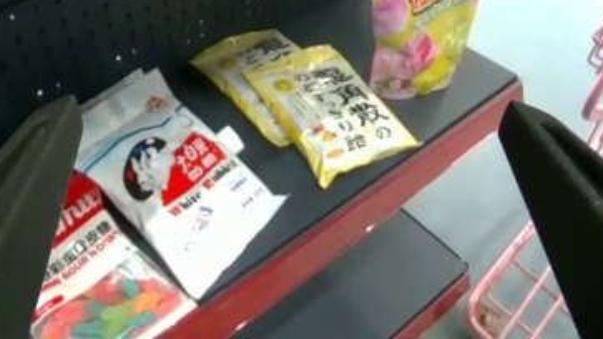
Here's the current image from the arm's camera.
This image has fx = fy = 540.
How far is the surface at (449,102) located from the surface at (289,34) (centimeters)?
Around 23 cm.
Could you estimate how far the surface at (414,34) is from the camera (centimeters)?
The surface at (414,34) sits about 62 cm away.
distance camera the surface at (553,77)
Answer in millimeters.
1645 mm from the camera.
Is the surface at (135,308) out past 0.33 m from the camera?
yes
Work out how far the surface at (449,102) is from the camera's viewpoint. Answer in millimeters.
Somewhere near 679 mm.
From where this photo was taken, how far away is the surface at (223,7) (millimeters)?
680 mm, roughly.
